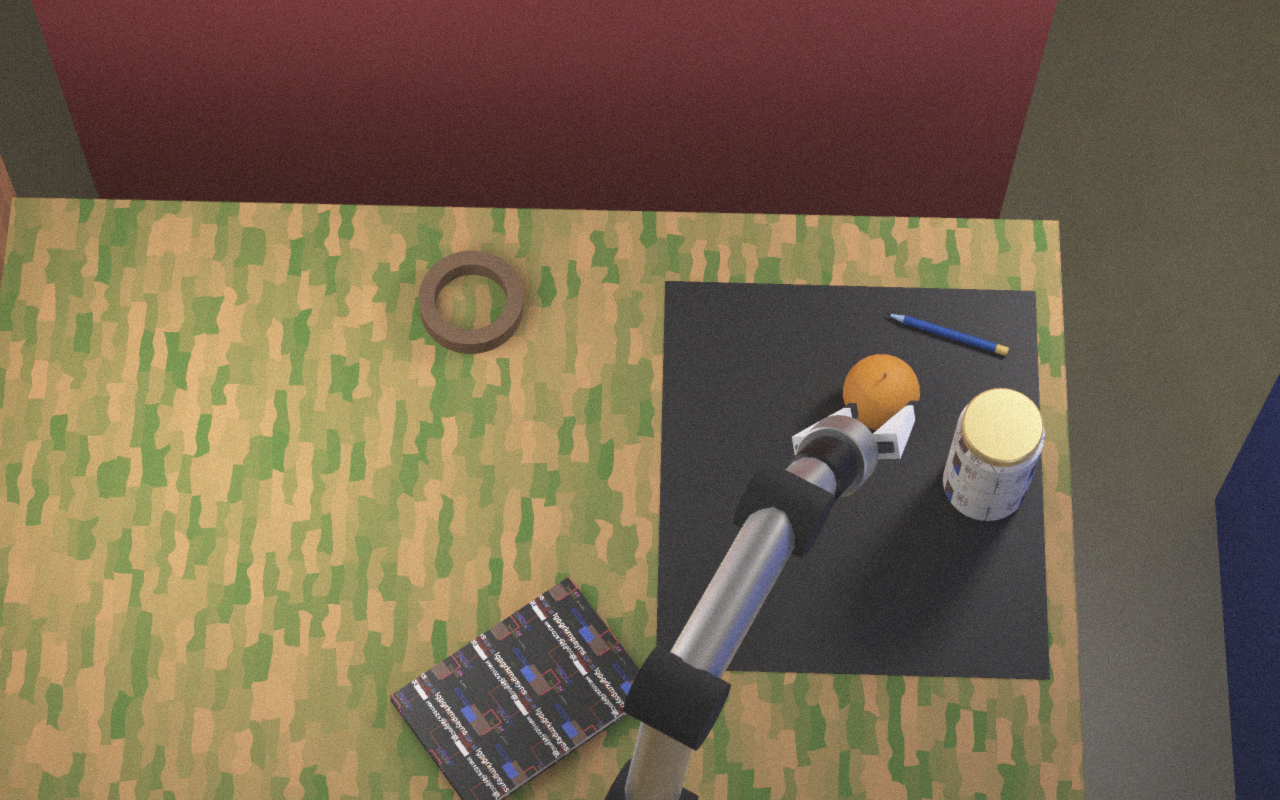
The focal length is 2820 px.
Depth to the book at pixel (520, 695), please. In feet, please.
approx. 9.1 ft

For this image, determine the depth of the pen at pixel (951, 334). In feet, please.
approx. 9.6 ft

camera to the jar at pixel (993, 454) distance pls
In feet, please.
approx. 8.9 ft

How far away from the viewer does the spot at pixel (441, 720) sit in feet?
approx. 9.0 ft

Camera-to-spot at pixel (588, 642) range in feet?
approx. 9.1 ft

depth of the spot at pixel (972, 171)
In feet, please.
approx. 11.4 ft

